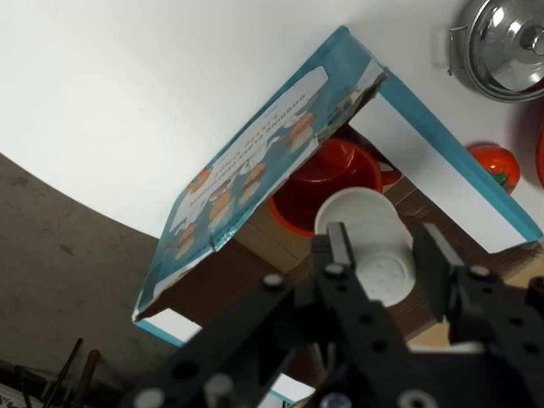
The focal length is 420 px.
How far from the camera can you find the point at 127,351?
5.540 ft

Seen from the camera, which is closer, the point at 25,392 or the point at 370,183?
the point at 370,183

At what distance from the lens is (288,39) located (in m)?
0.343

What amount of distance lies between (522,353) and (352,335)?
3.6cm

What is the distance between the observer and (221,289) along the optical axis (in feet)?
1.197

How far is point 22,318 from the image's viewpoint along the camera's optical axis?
62.89 inches

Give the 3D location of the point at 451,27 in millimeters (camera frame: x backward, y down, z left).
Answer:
(-332, -145, -147)

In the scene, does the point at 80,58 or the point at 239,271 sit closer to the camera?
the point at 80,58

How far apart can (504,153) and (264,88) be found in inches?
8.79

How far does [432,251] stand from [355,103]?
96 mm

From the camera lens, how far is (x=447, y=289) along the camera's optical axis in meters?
0.132

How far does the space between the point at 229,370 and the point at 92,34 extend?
0.338 m

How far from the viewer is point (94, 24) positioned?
13.50 inches

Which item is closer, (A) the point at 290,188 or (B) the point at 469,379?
(B) the point at 469,379

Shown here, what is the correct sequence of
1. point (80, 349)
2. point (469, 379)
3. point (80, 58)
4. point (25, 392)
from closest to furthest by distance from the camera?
1. point (469, 379)
2. point (80, 58)
3. point (25, 392)
4. point (80, 349)

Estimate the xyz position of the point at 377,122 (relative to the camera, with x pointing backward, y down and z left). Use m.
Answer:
(-0.219, -0.044, -0.056)

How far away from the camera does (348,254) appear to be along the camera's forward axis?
0.140 meters

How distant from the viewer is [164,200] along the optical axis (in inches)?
17.38

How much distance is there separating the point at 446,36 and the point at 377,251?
10.14 inches

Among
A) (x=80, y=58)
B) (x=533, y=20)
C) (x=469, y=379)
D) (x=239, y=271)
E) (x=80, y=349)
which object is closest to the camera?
(x=469, y=379)

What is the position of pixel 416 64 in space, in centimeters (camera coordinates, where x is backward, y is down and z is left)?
(-35.0, -12.0, -12.5)

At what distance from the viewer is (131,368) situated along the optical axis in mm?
1747

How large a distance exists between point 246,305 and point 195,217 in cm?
23.2
